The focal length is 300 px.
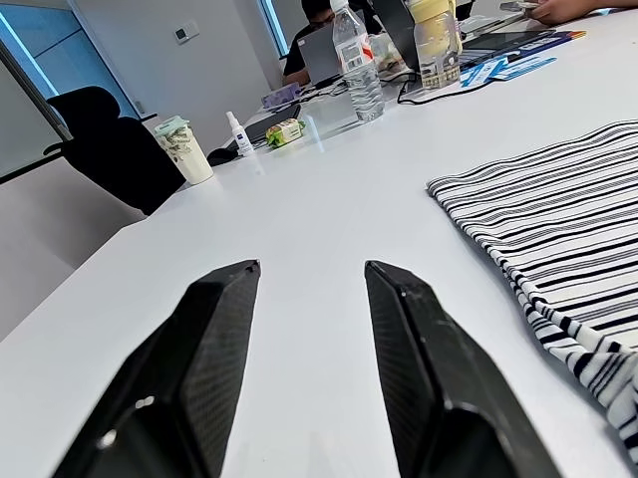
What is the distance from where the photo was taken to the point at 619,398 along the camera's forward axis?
125mm

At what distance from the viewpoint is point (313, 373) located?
0.205 metres

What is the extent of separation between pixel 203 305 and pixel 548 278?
0.207 m

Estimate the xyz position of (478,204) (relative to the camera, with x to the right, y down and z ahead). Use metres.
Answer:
(0.144, -0.047, 0.278)

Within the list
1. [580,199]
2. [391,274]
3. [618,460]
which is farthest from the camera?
[580,199]

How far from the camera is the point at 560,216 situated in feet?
0.749

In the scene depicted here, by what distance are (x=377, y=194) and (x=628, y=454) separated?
0.310 m

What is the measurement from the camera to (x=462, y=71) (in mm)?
694

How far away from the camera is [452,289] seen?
0.216 m

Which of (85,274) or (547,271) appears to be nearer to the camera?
(547,271)

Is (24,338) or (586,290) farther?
(24,338)

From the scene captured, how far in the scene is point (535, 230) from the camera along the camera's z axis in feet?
0.734

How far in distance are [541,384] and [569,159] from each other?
9.23 inches

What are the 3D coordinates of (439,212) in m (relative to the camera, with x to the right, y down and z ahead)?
(0.115, -0.042, 0.295)

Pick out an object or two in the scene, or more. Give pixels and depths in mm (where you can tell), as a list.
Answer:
- water bottle (358,62)
- lidded cup (184,148): 762 mm
- black chair (115,149)

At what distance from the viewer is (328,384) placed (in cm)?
19.5

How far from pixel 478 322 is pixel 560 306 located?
4.4cm

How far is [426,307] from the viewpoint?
66 millimetres
